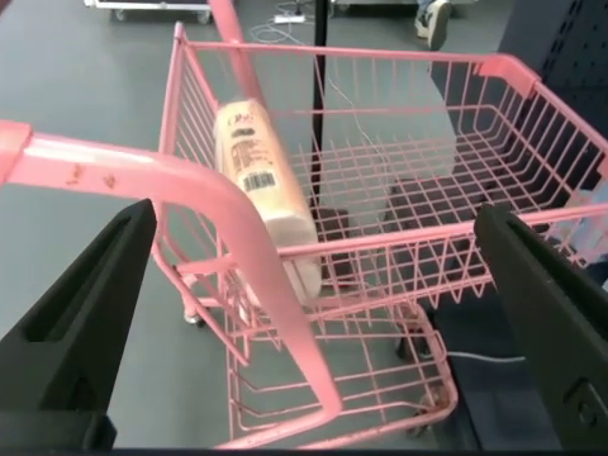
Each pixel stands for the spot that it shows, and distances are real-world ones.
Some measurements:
**Determine the distance from point x=146, y=407 to point x=260, y=350. Tell me briefly.**
The distance is about 29.0 centimetres.

**How far away from the viewer does point x=63, y=371 sit? Tell me briefly.**
Around 7.3 centimetres.

**which of point x=535, y=414 and point x=260, y=350 does the camera see from farther away
Tell me briefly.**
The more distant is point x=260, y=350.

